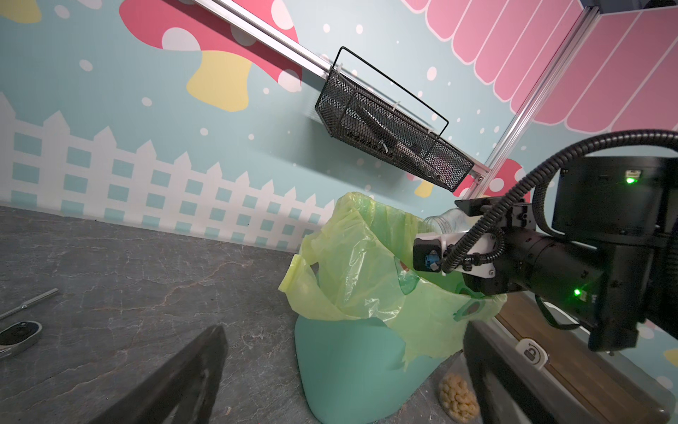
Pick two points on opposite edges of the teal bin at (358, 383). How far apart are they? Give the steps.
Physical size ≈ 18.9 cm
Opposite edges: (299, 369), (431, 372)
Size in the image = √((431 − 299)² + (372 − 369)²) = 132 px
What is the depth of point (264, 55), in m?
0.467
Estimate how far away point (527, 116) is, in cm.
78.5
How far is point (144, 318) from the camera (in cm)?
33.6
